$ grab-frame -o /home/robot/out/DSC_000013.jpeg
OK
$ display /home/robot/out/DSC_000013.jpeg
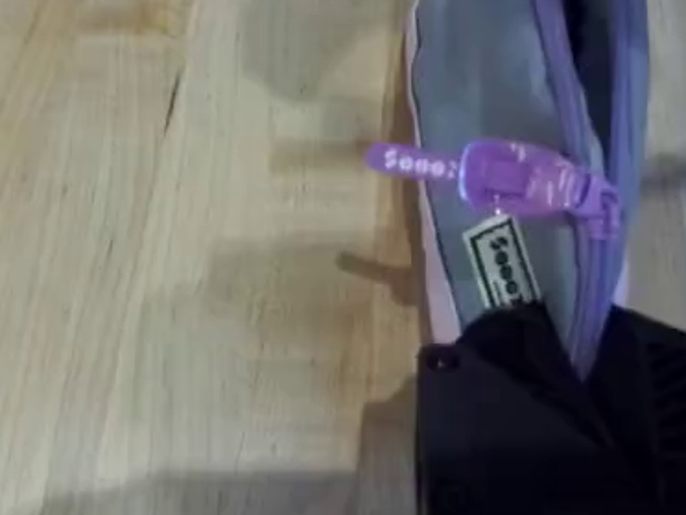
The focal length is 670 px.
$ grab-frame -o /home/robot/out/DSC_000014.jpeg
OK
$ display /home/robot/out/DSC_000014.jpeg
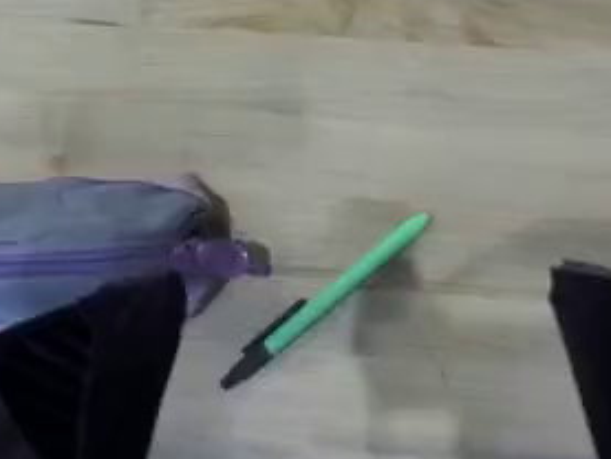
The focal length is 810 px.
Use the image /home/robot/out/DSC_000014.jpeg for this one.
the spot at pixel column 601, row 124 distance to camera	421 mm
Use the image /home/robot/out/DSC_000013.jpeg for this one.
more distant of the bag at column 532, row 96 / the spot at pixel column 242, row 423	The spot at pixel column 242, row 423
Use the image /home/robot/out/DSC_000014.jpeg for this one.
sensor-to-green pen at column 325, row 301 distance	437 mm
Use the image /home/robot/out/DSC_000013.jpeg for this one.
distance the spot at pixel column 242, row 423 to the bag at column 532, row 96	151 mm
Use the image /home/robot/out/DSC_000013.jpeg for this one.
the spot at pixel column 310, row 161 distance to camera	289 mm
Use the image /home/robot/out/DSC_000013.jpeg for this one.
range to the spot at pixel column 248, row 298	265 mm
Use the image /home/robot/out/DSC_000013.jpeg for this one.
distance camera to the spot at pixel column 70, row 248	270 mm
